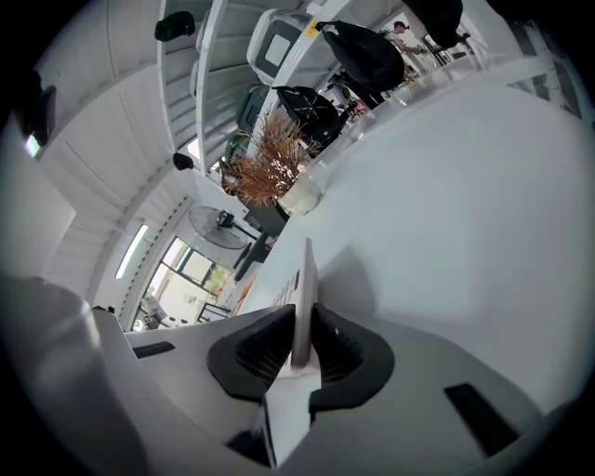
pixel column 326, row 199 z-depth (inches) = 12.9
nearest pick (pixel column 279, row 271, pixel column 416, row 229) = pixel column 416, row 229
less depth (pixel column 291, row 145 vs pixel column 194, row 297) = pixel column 291, row 145
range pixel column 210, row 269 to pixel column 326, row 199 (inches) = 171.9
